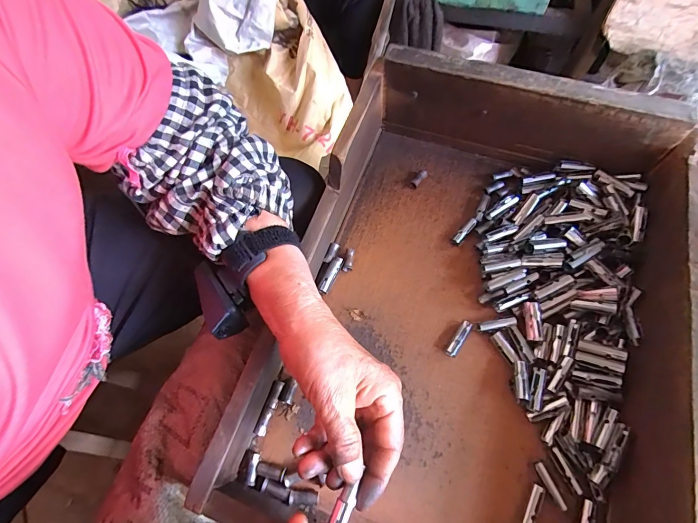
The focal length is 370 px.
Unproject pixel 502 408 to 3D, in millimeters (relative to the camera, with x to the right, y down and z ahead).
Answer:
(140, 135, 337)

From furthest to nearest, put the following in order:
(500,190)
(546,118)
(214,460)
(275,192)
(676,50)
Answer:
(676,50)
(500,190)
(546,118)
(275,192)
(214,460)

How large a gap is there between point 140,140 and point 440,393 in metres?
0.342

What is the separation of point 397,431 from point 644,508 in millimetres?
212

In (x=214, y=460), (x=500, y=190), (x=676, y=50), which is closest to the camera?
(x=214, y=460)

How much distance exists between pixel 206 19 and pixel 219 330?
1.940 ft

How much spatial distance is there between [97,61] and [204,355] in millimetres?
262

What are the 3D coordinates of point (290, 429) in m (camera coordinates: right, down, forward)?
(-0.054, 0.156, 0.341)

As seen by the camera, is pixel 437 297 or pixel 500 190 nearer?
pixel 437 297

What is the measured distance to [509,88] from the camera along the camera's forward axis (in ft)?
1.200

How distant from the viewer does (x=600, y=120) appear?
361 millimetres

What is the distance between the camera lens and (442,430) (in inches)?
13.15

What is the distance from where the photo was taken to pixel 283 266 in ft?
0.940

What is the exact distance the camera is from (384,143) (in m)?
0.481

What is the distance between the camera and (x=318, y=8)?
84.2 centimetres

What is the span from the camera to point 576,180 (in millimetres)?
400

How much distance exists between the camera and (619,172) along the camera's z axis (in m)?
0.401

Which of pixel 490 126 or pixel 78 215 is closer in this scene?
pixel 78 215

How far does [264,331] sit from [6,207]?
19.6 centimetres

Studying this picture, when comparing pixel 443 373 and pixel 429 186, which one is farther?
pixel 429 186

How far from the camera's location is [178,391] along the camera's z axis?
1.189 ft

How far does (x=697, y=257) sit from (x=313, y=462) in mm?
340

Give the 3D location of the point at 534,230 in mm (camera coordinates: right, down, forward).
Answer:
(193, -32, 382)
